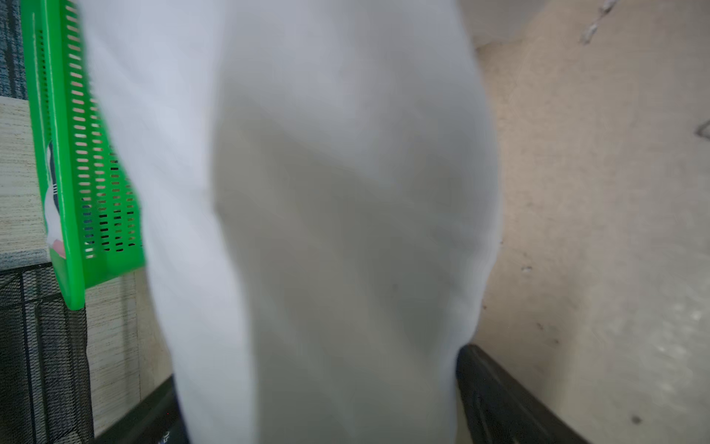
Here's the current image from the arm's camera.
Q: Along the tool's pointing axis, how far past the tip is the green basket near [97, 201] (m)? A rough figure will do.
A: Approximately 0.17m.
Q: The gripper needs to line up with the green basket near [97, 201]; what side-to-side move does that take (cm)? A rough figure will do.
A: Just about 25cm left.
